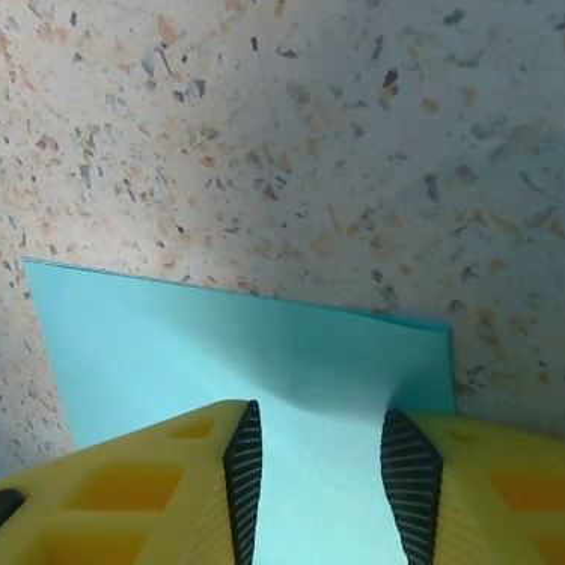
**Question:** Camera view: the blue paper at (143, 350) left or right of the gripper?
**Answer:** Left.

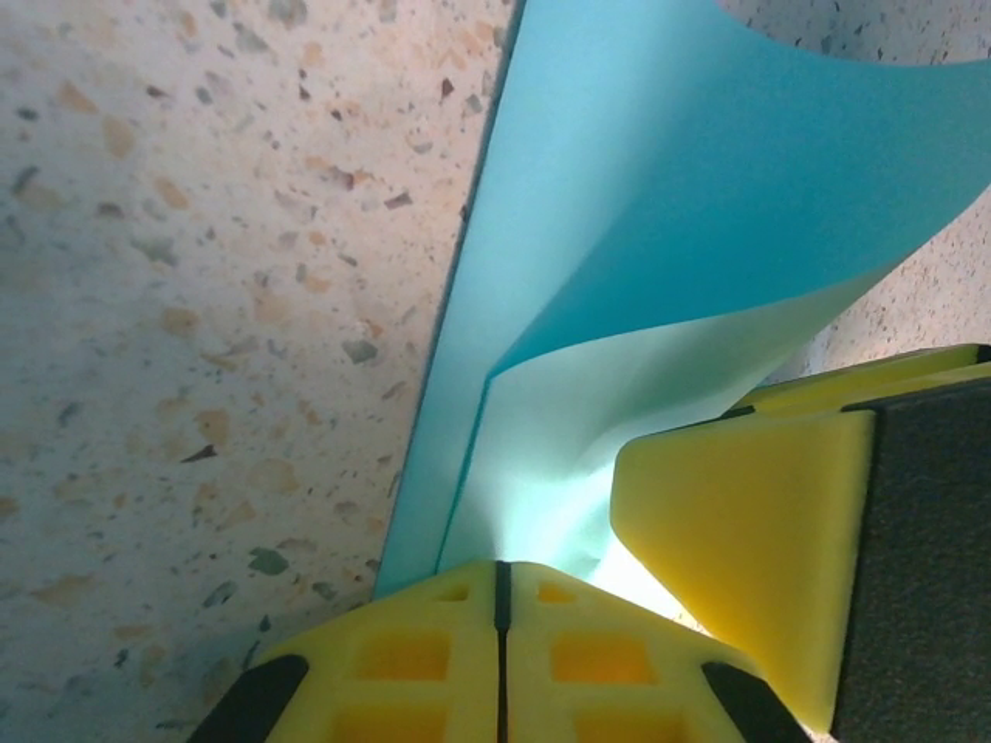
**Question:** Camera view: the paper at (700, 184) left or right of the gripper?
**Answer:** Right.

